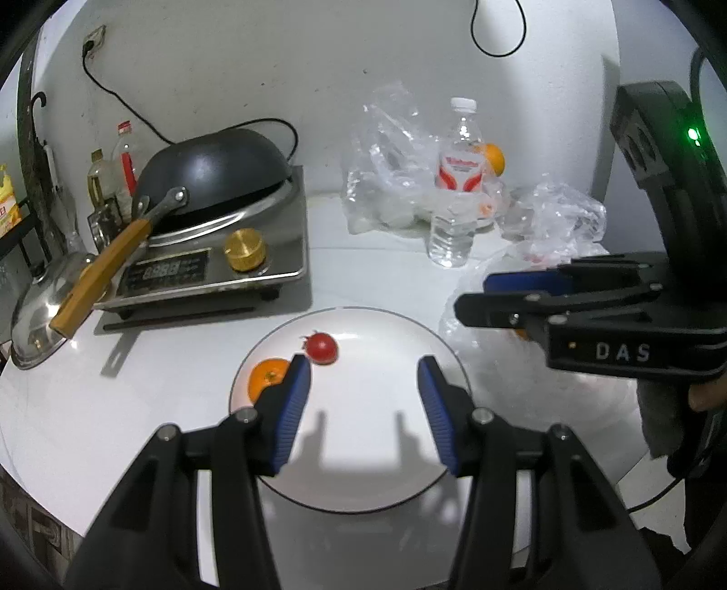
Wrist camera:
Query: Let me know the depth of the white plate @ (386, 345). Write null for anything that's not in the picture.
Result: The depth is 24 centimeters.
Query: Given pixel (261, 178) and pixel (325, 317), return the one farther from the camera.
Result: Pixel (261, 178) is deeper.
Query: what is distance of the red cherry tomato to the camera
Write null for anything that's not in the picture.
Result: The camera is 22 centimeters from the red cherry tomato.
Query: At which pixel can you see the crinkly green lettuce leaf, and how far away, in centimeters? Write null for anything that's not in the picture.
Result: null
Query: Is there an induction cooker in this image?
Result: Yes
